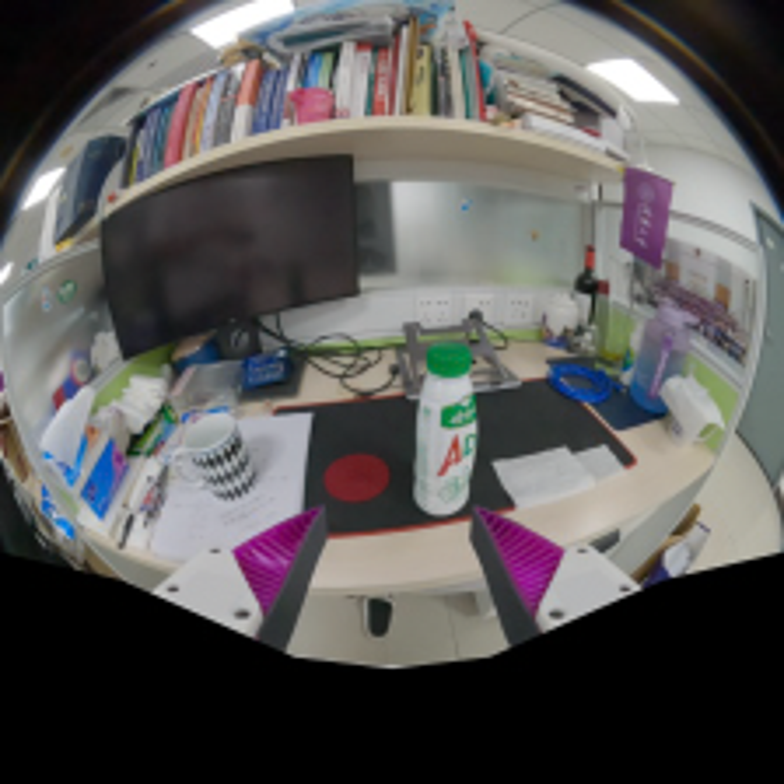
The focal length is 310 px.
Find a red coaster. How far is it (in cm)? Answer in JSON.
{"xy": [355, 477], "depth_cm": 40.0}
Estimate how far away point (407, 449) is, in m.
0.444
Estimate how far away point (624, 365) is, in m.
0.543
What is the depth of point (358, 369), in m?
0.683
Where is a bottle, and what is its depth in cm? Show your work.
Position in the image: (446, 460)
Edges: (418, 428), (474, 428)
Span in pixels = 474 − 418 = 56 px
Actual span ≈ 5.4 cm
Depth = focal length × actual span / span in pixels = 310 × 5.4 / 56 = 29.9 cm
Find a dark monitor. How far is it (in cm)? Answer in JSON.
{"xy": [211, 250], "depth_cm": 46.5}
